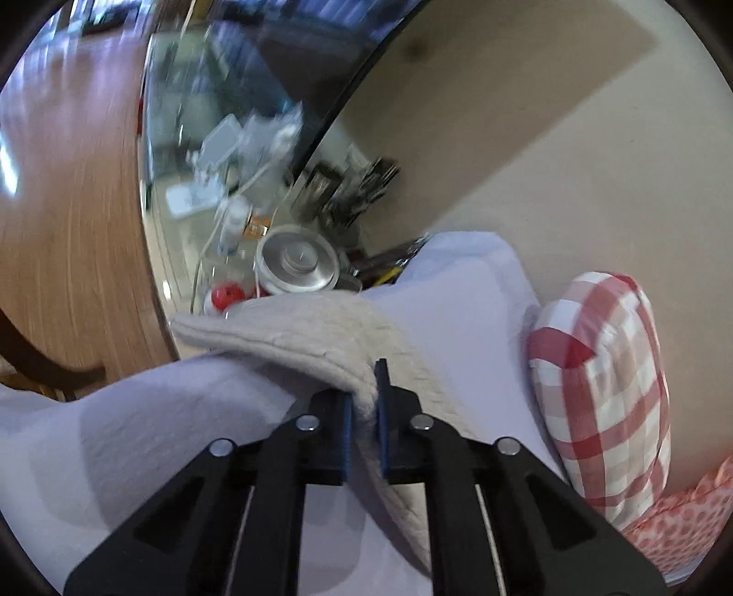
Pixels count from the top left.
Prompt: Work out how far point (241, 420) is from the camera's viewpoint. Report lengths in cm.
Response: About 9.1cm

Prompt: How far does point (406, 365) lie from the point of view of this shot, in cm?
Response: About 13.6cm

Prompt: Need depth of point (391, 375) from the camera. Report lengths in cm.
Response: About 12.8cm

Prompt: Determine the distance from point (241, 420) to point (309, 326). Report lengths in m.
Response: About 0.045m

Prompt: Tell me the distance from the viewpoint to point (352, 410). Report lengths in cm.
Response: About 9.5cm

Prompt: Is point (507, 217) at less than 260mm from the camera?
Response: Nope

